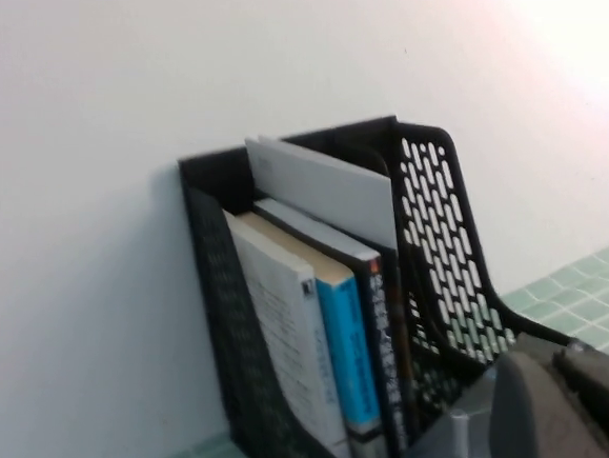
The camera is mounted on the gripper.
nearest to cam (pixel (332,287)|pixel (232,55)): Pixel (332,287)
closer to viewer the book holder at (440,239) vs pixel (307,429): Pixel (307,429)
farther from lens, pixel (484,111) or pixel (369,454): Pixel (484,111)
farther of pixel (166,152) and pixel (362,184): Pixel (166,152)
